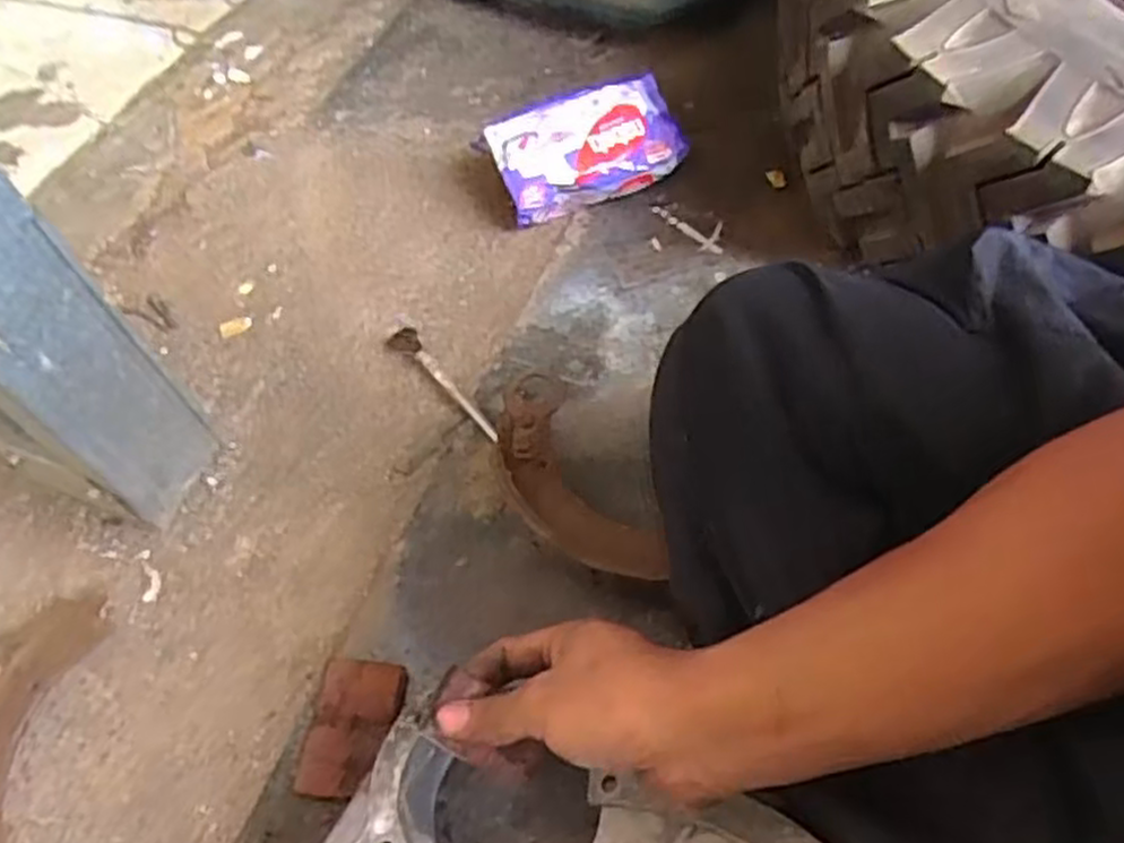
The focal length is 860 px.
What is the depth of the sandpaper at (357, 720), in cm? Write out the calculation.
Edges: (373, 660), (329, 800)
True size ~ 8.7 cm
Apparent size = sqrt((373 - 329)**2 + (800 - 660)**2) = 147 px
Distance = focal length * true size / apparent size = 860 * 8.7 / 147 = 50.9 cm
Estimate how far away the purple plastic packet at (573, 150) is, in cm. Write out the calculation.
Edges: (501, 178), (675, 118)
True size ~ 15.6 cm
Apparent size = sqrt((675 - 501)**2 + (178 - 118)**2) = 184 px
Distance = focal length * true size / apparent size = 860 * 15.6 / 184 = 72.9 cm
